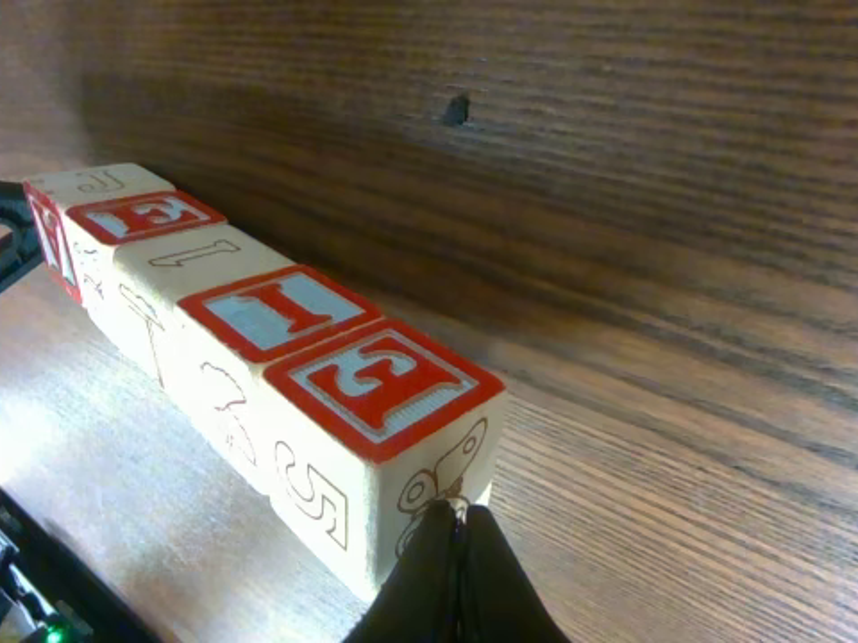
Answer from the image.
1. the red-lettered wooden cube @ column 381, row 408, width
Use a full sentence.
In reality, the red-lettered wooden cube @ column 381, row 408 is 4.3 cm wide.
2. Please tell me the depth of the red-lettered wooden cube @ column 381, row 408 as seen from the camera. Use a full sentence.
From the viewpoint of this photo, the red-lettered wooden cube @ column 381, row 408 is 9.1 cm away.
